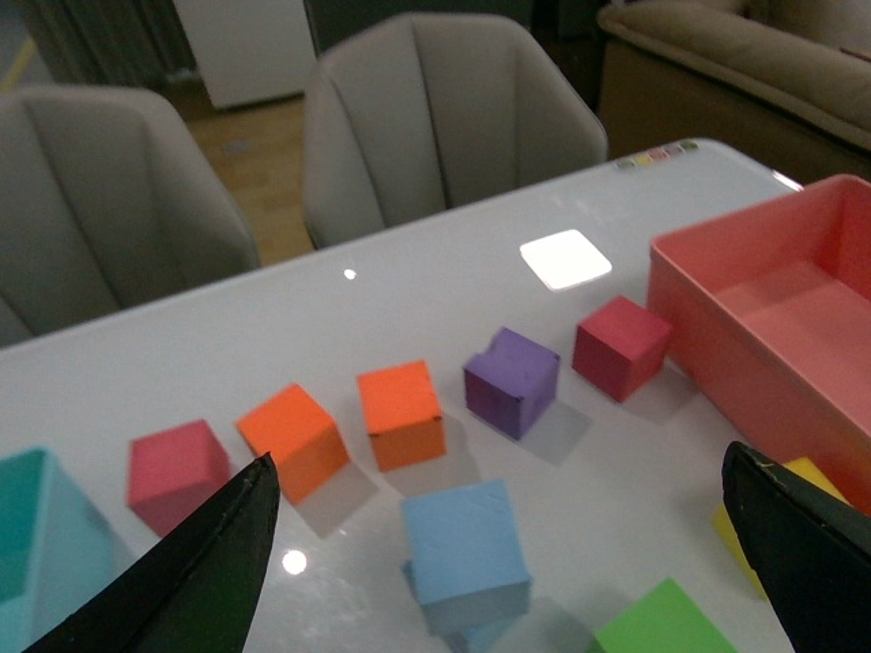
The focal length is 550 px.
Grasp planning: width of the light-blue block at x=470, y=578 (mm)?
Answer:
61
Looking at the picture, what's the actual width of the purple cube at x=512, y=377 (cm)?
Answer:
7.9
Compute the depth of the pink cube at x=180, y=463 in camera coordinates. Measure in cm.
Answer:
40.3
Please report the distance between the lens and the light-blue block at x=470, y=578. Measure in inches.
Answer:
11.2
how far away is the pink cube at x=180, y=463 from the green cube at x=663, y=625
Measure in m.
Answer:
0.340
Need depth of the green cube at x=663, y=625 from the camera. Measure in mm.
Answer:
302
